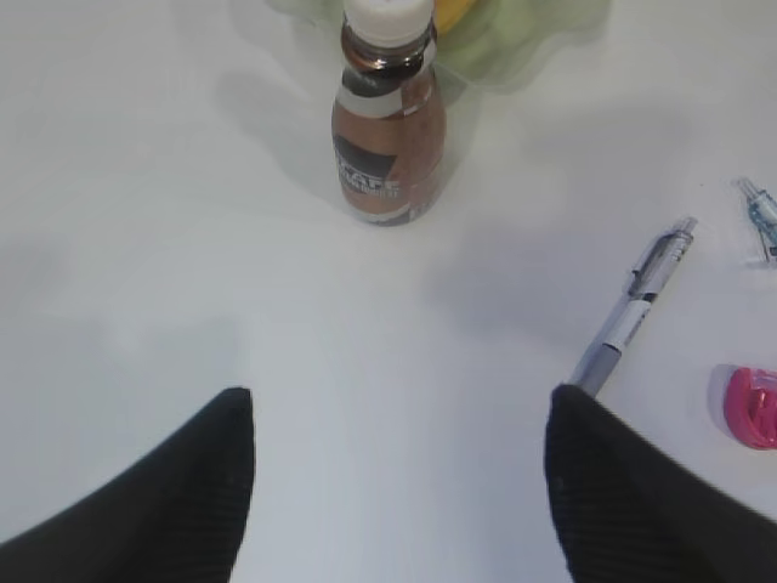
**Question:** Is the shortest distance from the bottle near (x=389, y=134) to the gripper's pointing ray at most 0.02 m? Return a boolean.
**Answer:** False

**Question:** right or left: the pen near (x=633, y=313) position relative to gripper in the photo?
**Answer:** Right.

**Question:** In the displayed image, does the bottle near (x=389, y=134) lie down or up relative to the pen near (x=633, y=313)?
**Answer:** Up.

